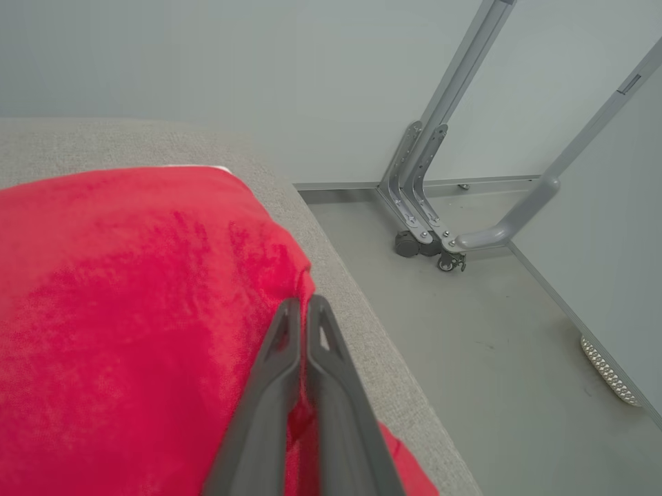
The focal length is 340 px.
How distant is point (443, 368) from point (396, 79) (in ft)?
1.77

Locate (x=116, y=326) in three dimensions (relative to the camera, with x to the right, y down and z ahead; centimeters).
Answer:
(-8.0, 2.9, 11.7)

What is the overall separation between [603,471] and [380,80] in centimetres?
78.9

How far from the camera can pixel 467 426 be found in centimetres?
54.9

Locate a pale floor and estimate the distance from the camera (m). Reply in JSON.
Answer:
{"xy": [489, 331], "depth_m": 0.712}

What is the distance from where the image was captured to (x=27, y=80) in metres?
0.42

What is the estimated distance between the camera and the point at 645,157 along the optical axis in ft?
1.78

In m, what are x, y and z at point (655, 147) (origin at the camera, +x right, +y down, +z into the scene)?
(0.466, -0.144, 0.530)

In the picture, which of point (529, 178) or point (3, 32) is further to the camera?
point (529, 178)

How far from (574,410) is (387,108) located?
679 mm

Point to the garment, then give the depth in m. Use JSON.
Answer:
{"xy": [61, 311], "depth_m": 0.115}

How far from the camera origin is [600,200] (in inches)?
23.82

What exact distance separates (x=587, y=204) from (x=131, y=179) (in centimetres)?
71.2

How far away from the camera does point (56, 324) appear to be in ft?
0.36

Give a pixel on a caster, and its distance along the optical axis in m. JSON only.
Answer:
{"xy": [430, 248], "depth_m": 0.781}

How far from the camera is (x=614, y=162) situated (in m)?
0.59

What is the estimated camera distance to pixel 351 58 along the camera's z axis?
1.998 feet

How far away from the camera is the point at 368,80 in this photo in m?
0.66

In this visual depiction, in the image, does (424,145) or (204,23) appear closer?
(204,23)

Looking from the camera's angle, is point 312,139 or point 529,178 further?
point 529,178
